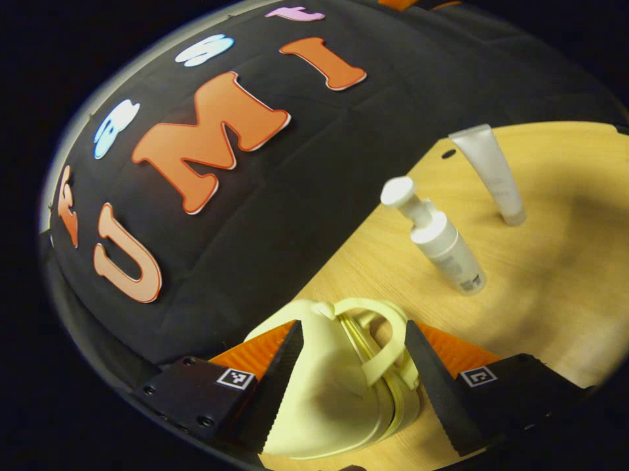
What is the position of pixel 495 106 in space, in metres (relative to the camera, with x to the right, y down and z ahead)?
(0.471, -0.423, 0.301)

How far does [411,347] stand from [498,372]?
67mm

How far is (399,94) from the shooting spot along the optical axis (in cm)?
35.9

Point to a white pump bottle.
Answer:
(441, 238)

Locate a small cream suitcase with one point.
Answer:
[333,392]

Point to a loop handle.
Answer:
[386, 339]

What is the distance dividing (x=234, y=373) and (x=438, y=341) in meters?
0.106

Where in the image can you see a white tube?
(491, 171)

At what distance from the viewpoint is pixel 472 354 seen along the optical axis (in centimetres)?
6.5

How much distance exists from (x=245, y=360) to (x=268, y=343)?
23mm

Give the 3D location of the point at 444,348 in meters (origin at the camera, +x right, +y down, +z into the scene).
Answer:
(0.065, 0.068, 0.079)

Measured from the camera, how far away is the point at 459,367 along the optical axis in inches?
2.33

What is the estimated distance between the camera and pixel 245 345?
10.3 centimetres

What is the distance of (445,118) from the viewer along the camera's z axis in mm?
388

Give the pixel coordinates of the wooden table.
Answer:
[562, 275]

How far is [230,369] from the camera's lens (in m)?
0.070

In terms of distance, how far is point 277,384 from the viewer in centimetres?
8.0

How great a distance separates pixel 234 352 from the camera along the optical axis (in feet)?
0.306
